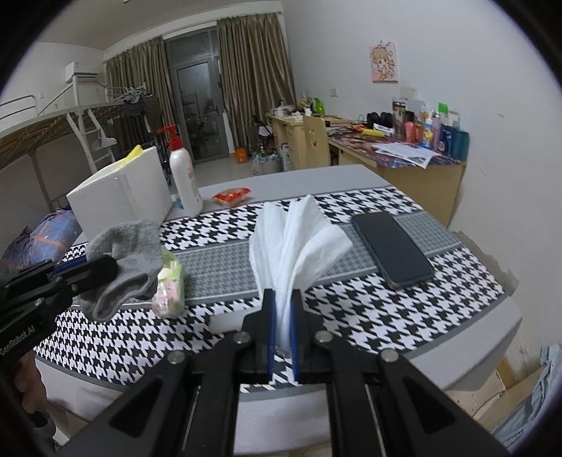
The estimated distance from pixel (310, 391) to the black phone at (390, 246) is 219 mm.
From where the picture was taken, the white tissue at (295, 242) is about 136 mm away.
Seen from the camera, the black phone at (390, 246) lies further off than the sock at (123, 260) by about 153 mm.
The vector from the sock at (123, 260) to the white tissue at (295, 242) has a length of 126 mm.
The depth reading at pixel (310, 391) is 156 mm.
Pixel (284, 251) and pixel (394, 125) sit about 1210 mm from each other.
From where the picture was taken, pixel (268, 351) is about 75 mm away.
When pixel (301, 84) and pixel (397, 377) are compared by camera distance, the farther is pixel (301, 84).
